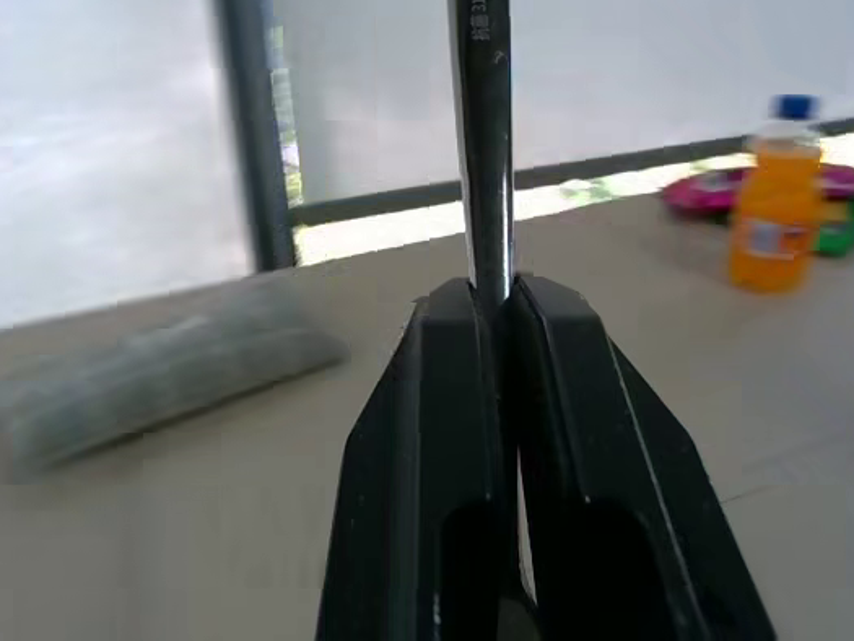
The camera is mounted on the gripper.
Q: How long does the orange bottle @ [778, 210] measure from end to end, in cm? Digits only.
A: 16.0
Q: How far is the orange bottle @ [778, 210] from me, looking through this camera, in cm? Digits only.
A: 50.7
